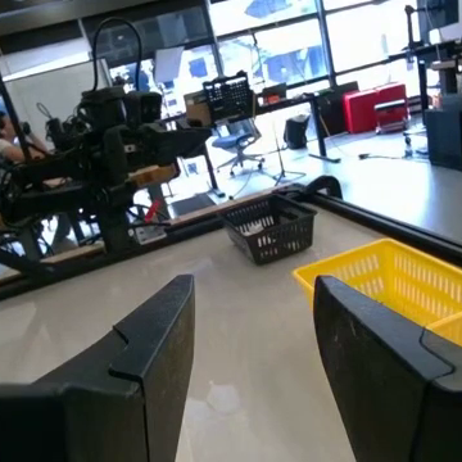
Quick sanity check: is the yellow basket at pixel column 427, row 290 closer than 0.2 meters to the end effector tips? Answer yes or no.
no

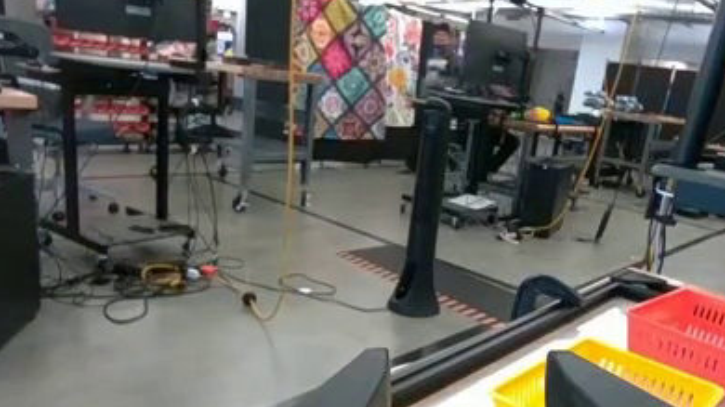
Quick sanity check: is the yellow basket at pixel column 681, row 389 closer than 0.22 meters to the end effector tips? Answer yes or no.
no

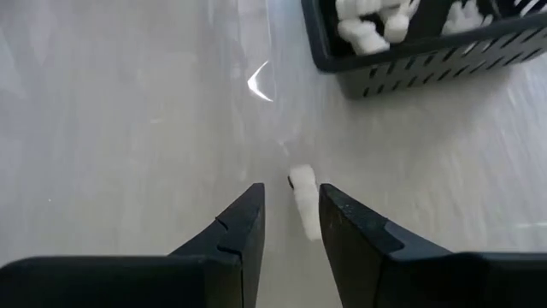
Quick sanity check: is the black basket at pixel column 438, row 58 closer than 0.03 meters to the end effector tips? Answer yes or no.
no

